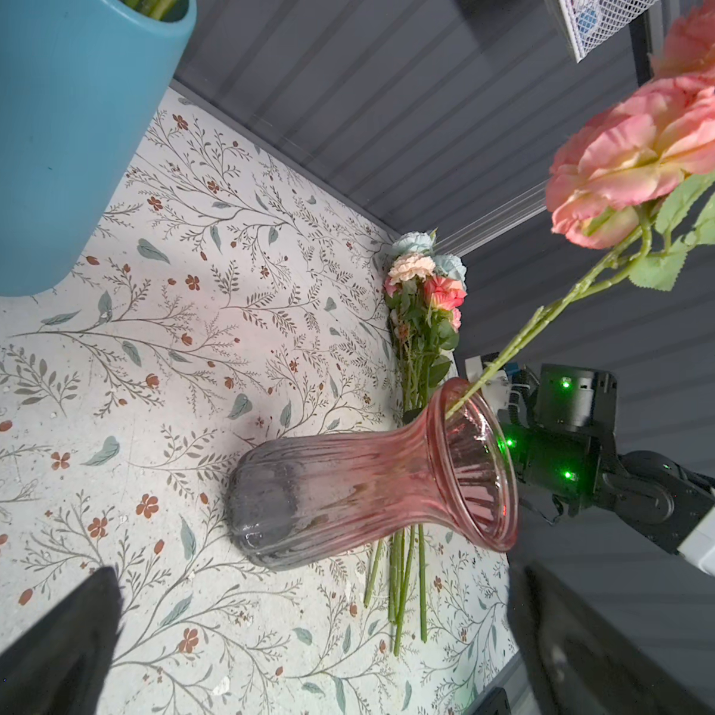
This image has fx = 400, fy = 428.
A mislabeled point sits on the blue vase at (44, 78) although it was supposed to mark the pink rose at (676, 130). Is the mistake an offset to the left or right?
Answer: Left
After exchanging the positions of the pink vase at (326, 493) and the blue vase at (44, 78), would the camera see the blue vase at (44, 78) as the nearer of the two?
Answer: No
If the gripper sweeps from the far left of the camera view to the far right, does it pass the pink rose at (676, 130) after or before passing its current position?
Answer: After
If you walked around to the far side and faced the camera, would the blue vase at (44, 78) be on your left or right relative to the pink vase at (326, 493)?
Answer: Right
If rows were numbered upward starting from the bottom edge, which of the blue vase at (44, 78) or the pink vase at (326, 493) would be in a lower-numbered row?
Answer: The pink vase
